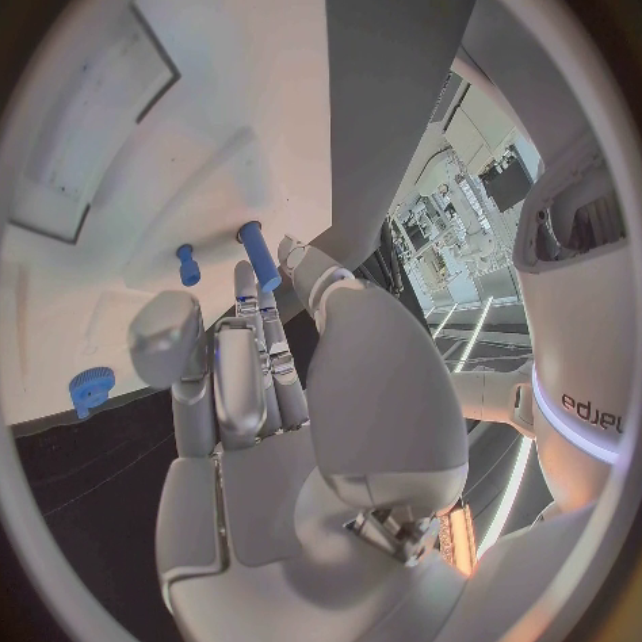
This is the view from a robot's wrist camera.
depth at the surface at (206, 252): 12 cm
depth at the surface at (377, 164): 17 cm
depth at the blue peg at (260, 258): 12 cm
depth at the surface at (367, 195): 22 cm
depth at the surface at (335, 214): 21 cm
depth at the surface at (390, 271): 63 cm
